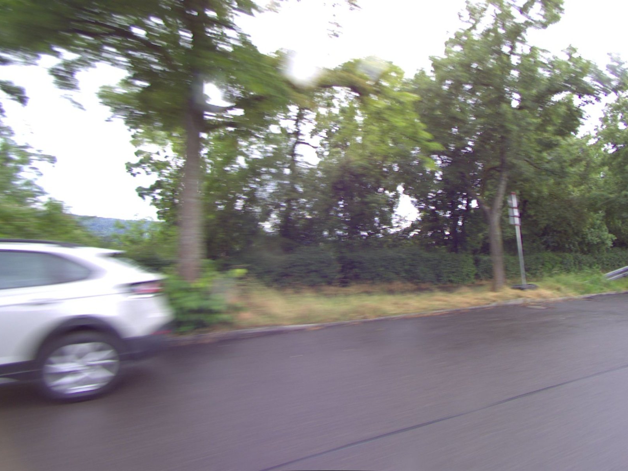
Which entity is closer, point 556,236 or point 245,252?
point 245,252

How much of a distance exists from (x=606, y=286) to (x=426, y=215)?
7026 mm

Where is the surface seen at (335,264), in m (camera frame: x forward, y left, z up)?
(12.57, -0.70, -0.91)

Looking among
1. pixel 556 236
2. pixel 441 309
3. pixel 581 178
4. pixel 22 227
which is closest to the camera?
pixel 441 309

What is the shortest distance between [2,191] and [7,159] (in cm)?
101

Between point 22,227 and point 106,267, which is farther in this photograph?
point 22,227

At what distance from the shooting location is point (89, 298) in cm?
387

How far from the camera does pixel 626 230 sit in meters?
22.0

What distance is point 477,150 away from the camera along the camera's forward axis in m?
11.1

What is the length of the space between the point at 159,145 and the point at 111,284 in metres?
9.57

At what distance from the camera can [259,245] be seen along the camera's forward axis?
13.3m

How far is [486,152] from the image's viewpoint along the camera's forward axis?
455 inches

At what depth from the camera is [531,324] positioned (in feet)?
23.6

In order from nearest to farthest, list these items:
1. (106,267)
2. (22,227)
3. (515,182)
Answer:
(106,267) < (22,227) < (515,182)

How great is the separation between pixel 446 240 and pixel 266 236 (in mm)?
8364

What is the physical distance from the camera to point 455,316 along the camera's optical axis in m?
8.21

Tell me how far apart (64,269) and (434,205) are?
1499 centimetres

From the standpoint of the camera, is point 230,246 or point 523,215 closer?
point 230,246

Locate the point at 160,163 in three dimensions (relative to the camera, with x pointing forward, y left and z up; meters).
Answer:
(19.71, 7.63, 3.47)

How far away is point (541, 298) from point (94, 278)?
10821 mm

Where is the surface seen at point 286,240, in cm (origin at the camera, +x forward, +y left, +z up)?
(1290, 91, -15)

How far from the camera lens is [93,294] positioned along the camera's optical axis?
390 cm

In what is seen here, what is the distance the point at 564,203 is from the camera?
53.6 feet
